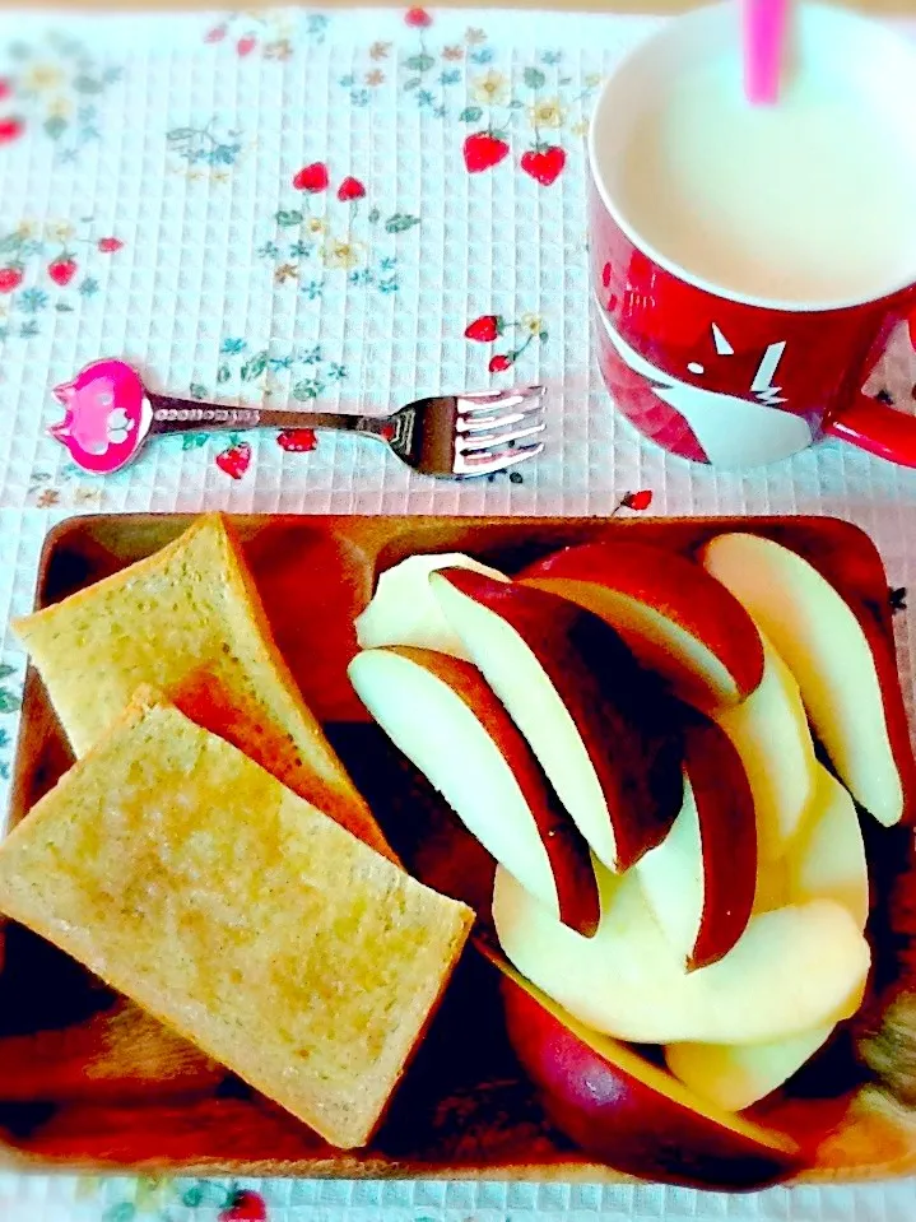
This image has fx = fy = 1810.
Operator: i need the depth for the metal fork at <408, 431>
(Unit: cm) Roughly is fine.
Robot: roughly 46 cm
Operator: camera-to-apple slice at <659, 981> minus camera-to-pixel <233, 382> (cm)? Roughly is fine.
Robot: roughly -9 cm
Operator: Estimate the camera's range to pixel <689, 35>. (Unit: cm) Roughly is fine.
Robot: roughly 41 cm
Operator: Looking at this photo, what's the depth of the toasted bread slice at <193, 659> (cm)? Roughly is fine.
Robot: roughly 43 cm
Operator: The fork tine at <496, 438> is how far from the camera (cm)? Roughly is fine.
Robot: roughly 46 cm
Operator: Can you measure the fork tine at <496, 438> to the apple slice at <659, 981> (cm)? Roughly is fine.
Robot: roughly 15 cm
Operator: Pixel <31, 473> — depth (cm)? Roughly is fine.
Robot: roughly 47 cm
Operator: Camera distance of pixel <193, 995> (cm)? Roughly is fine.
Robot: roughly 40 cm
